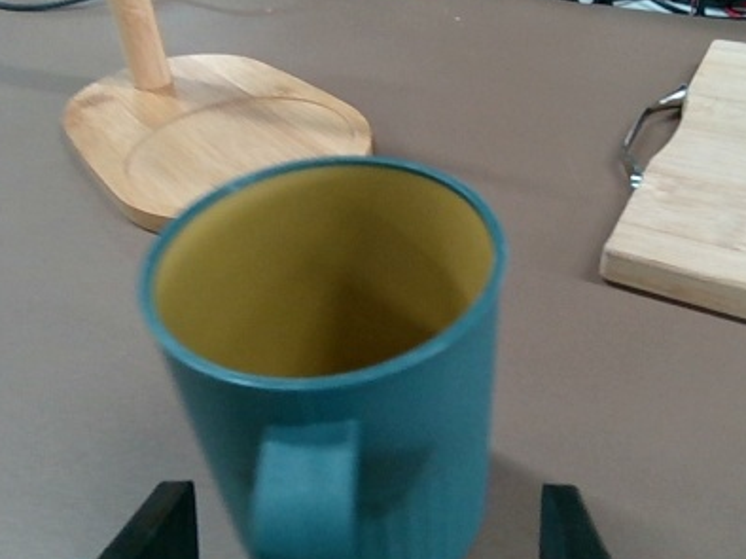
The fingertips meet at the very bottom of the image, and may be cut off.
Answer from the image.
Exercise: find the lateral displacement from the fingertips to the cup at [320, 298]. (Unit: cm) Round it.
left by 2 cm
Using the camera on the wrist, should the hand be nudged up or down to point right at the cup?
1: down 2: up
2: up
Approach-axis distance from fingertips to the cup, please.
1: 3 cm 2: 6 cm 3: 4 cm 4: 2 cm
2: 6 cm
